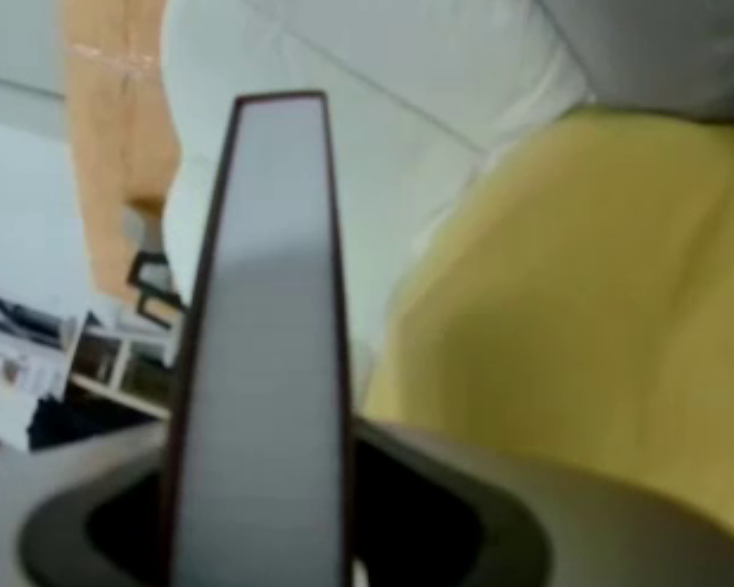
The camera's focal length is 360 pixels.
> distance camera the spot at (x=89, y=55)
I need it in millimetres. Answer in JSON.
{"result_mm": 604}
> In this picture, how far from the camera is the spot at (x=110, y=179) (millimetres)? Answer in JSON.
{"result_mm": 980}
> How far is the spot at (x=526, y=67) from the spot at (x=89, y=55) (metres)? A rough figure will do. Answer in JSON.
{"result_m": 0.98}
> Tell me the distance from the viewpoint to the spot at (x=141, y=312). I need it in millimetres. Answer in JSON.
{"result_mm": 1224}
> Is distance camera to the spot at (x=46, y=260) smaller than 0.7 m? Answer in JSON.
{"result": false}
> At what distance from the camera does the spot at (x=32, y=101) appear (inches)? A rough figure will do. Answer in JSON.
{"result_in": 33}
